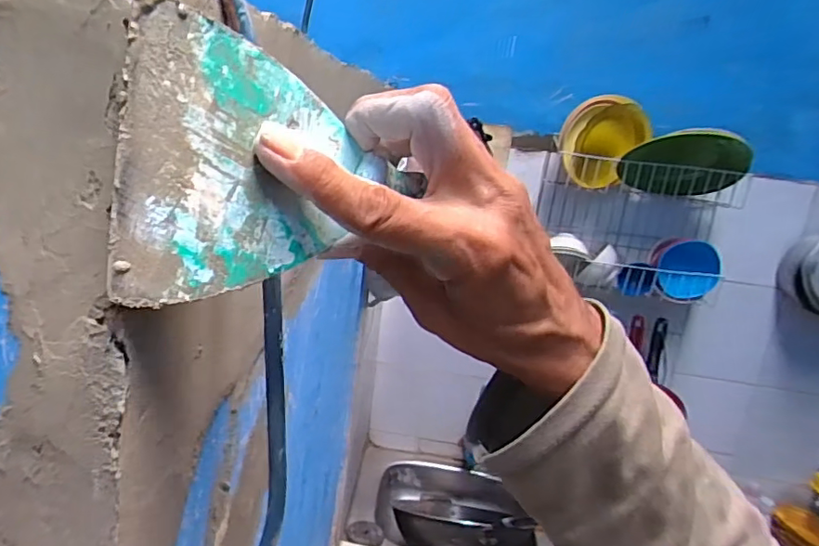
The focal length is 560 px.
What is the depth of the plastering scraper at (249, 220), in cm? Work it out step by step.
Edges: (114, 184), (423, 184)
Physical size ≈ 11.5 cm
Size in the image = 423 - 114 = 309 px
Distance from the camera = focal length * physical size / size in the image = 560 * 11.5 / 309 = 20.8 cm
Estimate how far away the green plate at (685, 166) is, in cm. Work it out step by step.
Edges: (618, 161), (752, 161)
Physical size ≈ 29.5 cm
Size in the image = 752 - 618 = 134 px
Distance from the camera = focal length * physical size / size in the image = 560 * 29.5 / 134 = 123.3 cm
